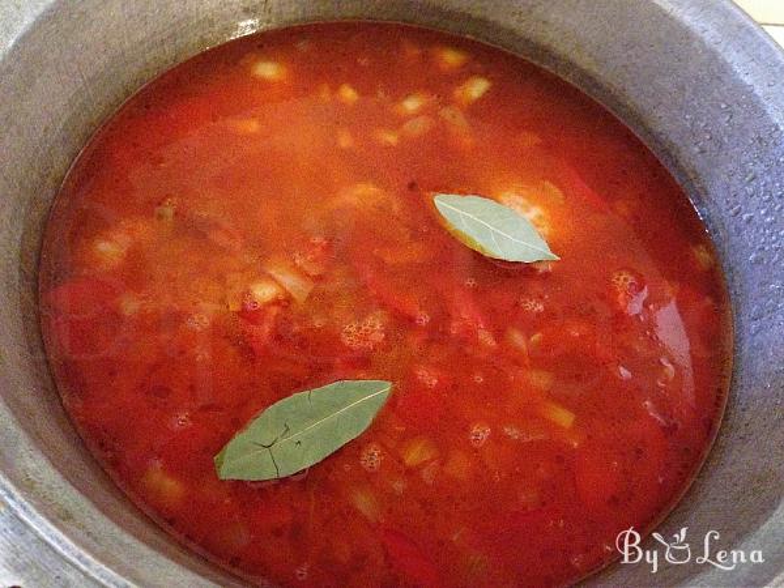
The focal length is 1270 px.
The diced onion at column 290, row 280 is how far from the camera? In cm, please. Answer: 46.9
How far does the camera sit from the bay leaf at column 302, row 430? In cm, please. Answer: 43.4
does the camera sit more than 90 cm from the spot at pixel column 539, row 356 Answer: No
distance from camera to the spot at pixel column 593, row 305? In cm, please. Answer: 47.8
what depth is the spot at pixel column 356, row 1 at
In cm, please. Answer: 53.5
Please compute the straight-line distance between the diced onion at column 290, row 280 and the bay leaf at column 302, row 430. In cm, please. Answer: 6.3
